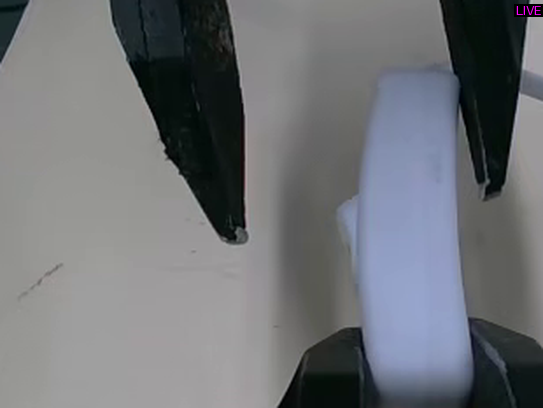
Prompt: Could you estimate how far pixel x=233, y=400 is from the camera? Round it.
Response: around 18 centimetres

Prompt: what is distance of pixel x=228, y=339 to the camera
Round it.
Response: around 19 centimetres

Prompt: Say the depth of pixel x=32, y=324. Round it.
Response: around 20 centimetres

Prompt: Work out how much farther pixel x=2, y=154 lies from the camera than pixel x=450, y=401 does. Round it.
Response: around 16 centimetres

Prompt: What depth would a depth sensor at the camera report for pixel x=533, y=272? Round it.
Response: around 19 centimetres

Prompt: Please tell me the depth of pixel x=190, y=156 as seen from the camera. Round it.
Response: around 11 centimetres

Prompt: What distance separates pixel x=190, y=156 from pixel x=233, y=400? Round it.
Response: around 9 centimetres

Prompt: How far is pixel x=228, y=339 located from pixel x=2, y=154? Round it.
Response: around 11 centimetres

